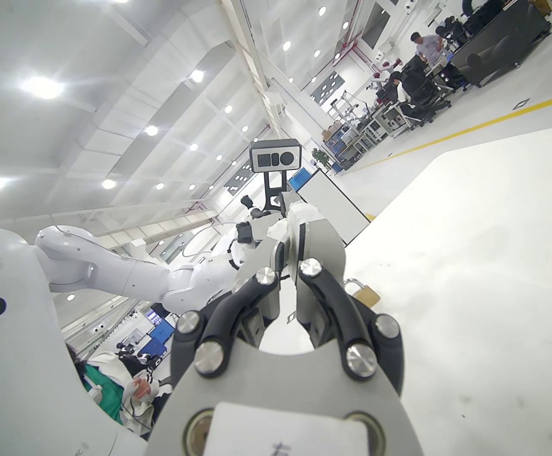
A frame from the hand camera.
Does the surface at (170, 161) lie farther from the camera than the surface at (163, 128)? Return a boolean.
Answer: True
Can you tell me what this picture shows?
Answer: A tilted view from a robot's gripper shows a white table with a padlock, a white robot arm and people in a large, bright indoor workspace.
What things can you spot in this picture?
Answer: Gripper, white robot arm, padlock, white table, people, ceiling lights
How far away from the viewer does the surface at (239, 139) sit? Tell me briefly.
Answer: Maybe 5.55 m.
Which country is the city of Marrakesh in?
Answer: Marrakesh is in Morocco.
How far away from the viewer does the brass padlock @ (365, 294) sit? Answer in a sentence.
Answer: The brass padlock @ (365, 294) sits about 0.35 m away.
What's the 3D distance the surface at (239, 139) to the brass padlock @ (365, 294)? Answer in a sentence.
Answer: I'd say 5.84 m.
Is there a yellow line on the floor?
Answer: Yes, there is.
